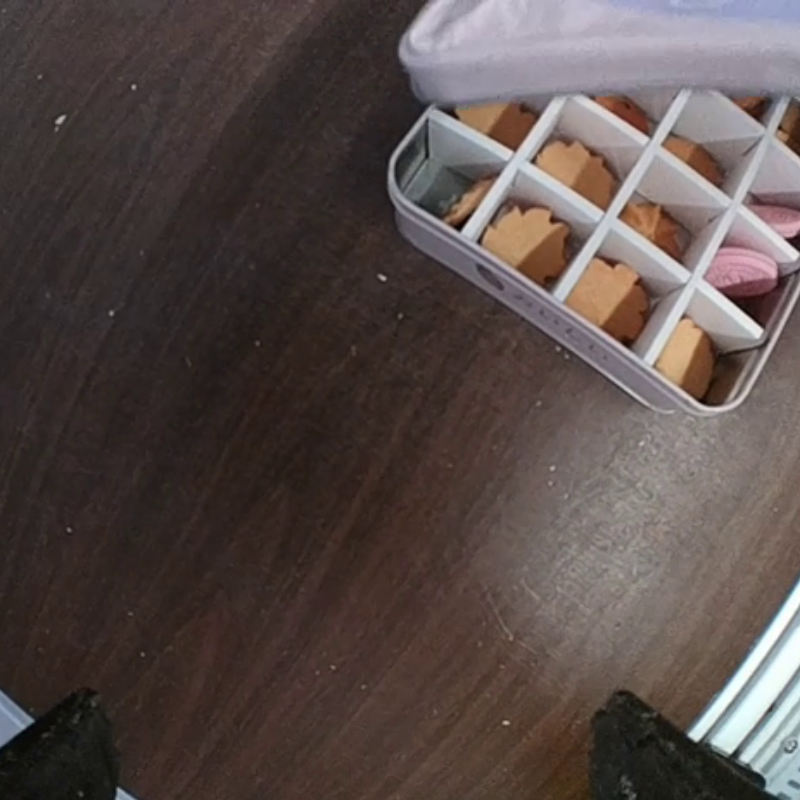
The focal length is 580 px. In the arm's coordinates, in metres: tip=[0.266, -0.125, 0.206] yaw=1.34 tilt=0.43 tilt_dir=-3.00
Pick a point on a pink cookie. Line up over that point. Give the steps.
Pink cookie: pixel (740, 272)
Spot straight below the gripper: (418, 529)
Offset right in the image ≈ 0.152 m
Offset up in the image ≈ 0.122 m
Image right, in the arm's axes = (cos(yaw), sin(yaw)) = (cos(1.34), sin(1.34)) = (0.229, 0.973)
Image up, in the arm's axes = (-sin(yaw), cos(yaw)) = (-0.973, 0.229)
Move = offset right × image right + offset up × image up = 0.152 × (0.229, 0.973) + 0.122 × (-0.973, 0.229) = (-0.084, 0.176) m
Target = tip + move = (0.266, -0.125) + (-0.084, 0.176) = (0.182, 0.051) m
Length of the move = √((-0.084)² + 0.176²) = 0.195 m
Lined up before moving (within 0.02 m)? 0.195 ≥ 0.02, so no
